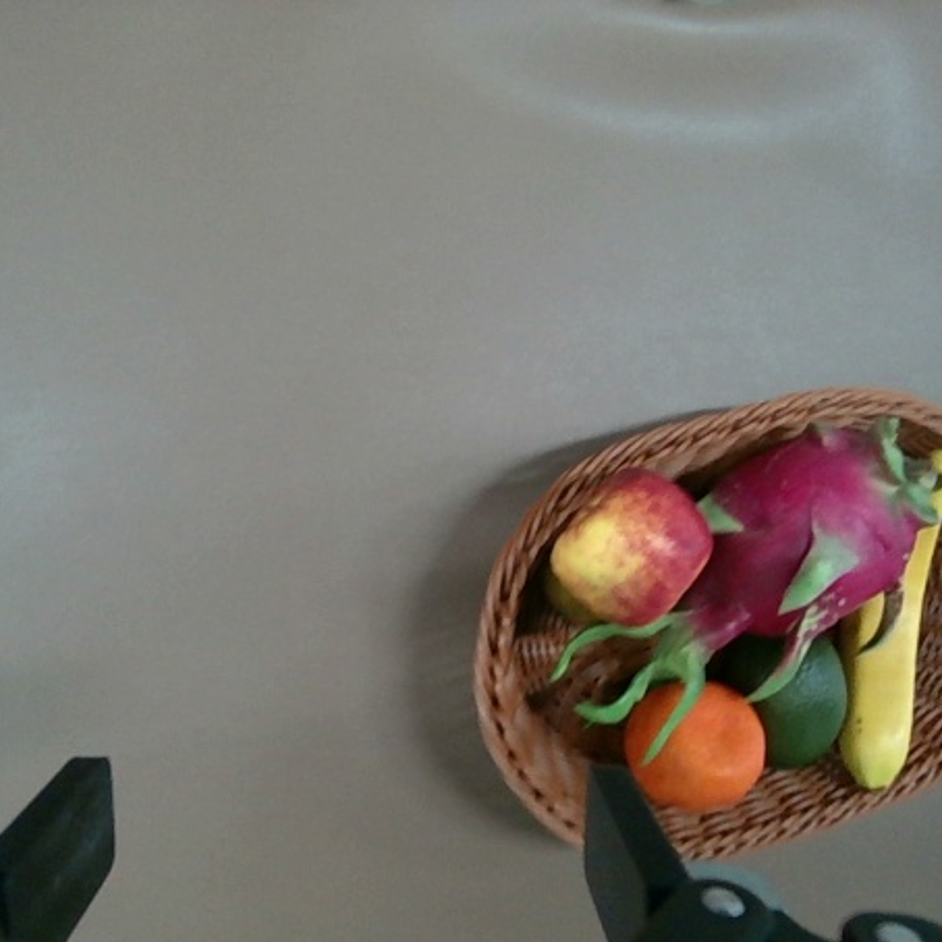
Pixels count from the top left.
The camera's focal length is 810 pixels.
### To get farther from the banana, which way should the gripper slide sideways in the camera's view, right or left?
left

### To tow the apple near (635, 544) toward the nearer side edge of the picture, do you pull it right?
yes

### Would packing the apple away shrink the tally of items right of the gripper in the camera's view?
yes

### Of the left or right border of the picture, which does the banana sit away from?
left

